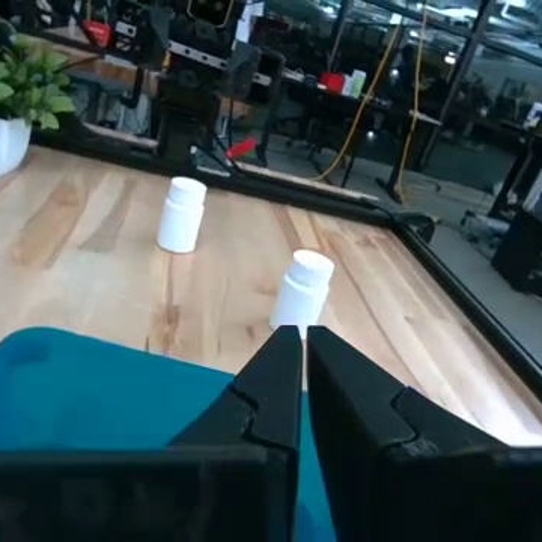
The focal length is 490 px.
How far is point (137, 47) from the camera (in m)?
0.497
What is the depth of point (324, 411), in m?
0.086
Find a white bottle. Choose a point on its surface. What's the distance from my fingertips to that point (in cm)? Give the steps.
Where the fingertips would meet: pixel (312, 351), depth ≈ 10.9 cm
White bottle: pixel (181, 223), depth ≈ 49.4 cm
Forward = object depth − fingertip depth = 49.4 − 10.9 = 38.5 cm
Right of the fingertips ≈ -9.5 cm
Down from the fingertips ≈ -6.3 cm
Distance = √(forward² + right² + down²) = √(38.5² + (-9.5)² + (-6.3)²) = 40.2 cm
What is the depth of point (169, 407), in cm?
26.2
